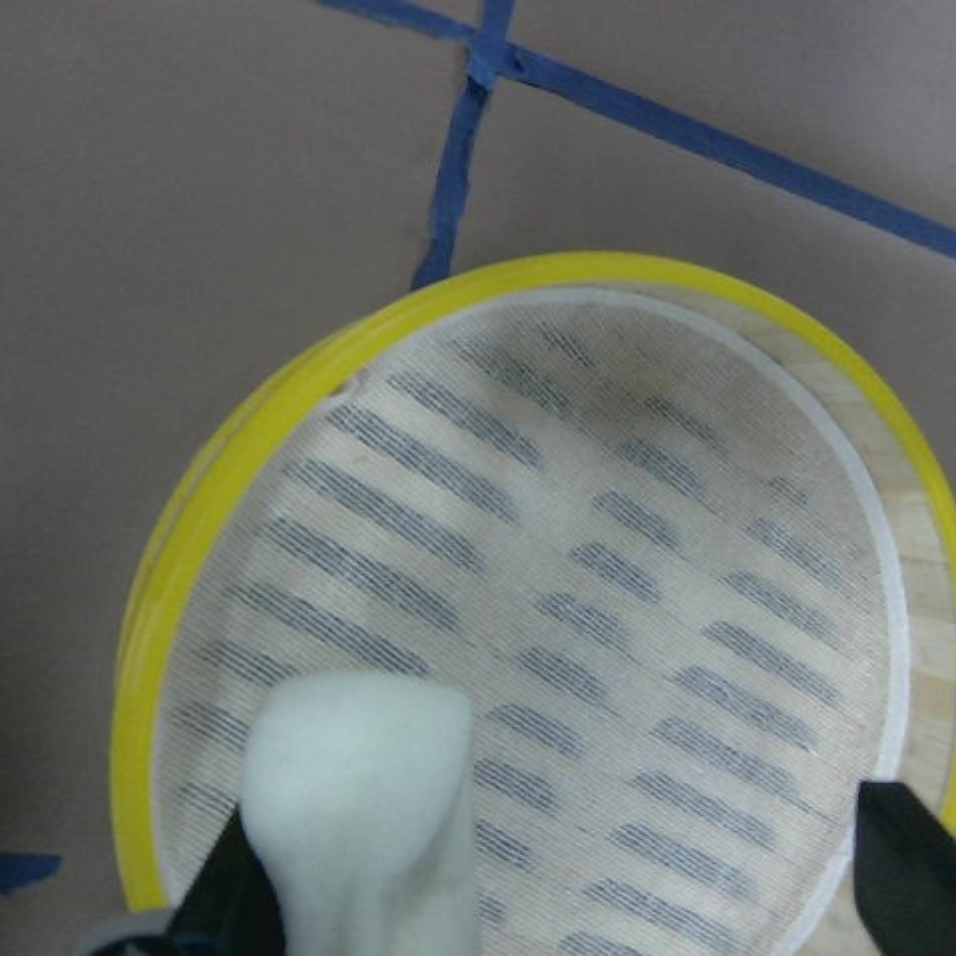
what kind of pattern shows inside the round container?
it has rows of short dark grey stripes on a pale, mesh-like background.
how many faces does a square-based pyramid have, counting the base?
five faces
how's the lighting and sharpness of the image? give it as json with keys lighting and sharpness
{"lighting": "dim", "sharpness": "slightly soft"}
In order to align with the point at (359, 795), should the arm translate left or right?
left
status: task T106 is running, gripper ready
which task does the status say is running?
T106
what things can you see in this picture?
there's a round yellow-rimmed container with a mesh-like striped inside, a soft white object, dark gripper parts, and blue tape on a grey-brown surface.
